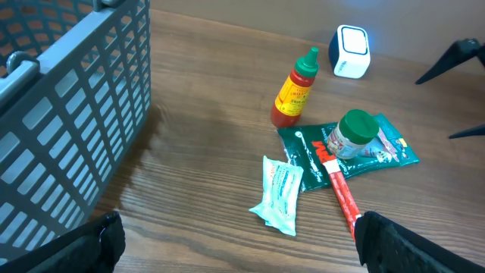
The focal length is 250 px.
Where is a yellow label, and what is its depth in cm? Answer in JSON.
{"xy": [290, 101], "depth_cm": 46.9}
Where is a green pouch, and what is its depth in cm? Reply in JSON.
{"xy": [388, 152], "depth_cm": 52.0}
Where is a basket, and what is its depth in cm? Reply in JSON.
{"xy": [74, 42], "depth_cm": 18.7}
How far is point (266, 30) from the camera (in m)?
0.745
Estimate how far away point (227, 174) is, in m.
0.444
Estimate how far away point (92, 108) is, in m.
0.258
